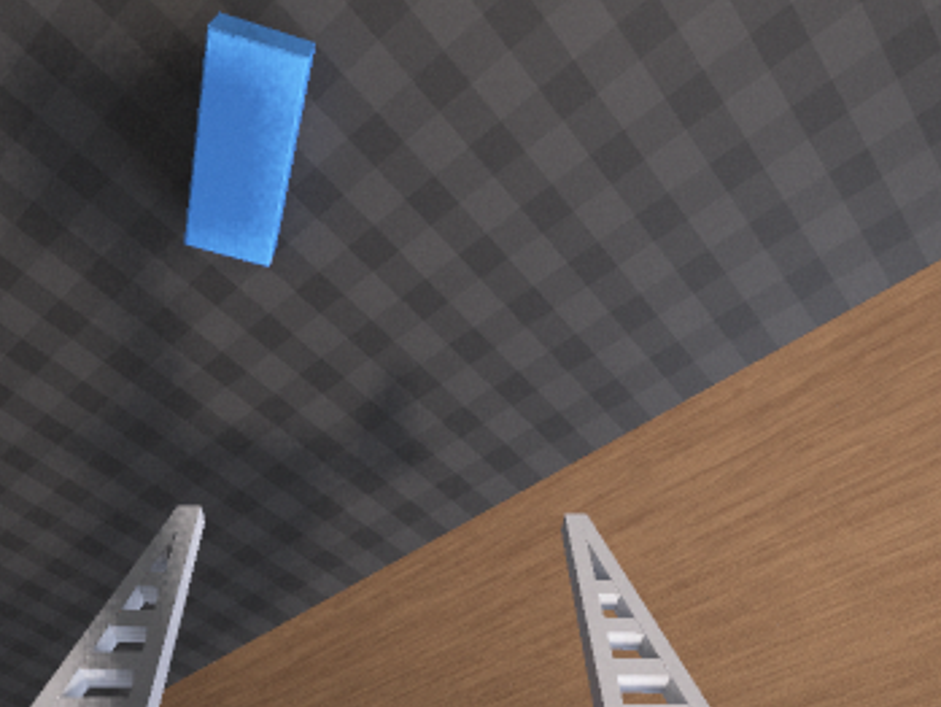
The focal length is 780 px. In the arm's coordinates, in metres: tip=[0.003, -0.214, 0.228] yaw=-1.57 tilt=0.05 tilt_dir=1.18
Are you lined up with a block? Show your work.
Block: at (246, 136)
Spot straight below the gripper: (414, 167)
Offset right in the image ≈ -0.052 m
Offset up in the image ≈ 0.013 m
Image right, in the arm's axes = (cos(yaw), sin(yaw)) = (cos(-1.57), sin(-1.57)) = (0.001, -1.000)
Image up, in the arm's axes = (-sin(yaw), cos(yaw)) = (1.000, 0.001)
Move = offset right * image right + offset up * image up = -0.052 * (0.001, -1.000) + 0.013 * (1.000, 0.001) = (0.013, 0.052) m
New position = tip + move = (0.003, -0.214) + (0.013, 0.052) = (0.016, -0.162) m
Distance to move = sqrt(0.013^2 + 0.052^2) = 0.054 m
Lined up (within 0.02 m)? 0.054 >= 0.02, so no
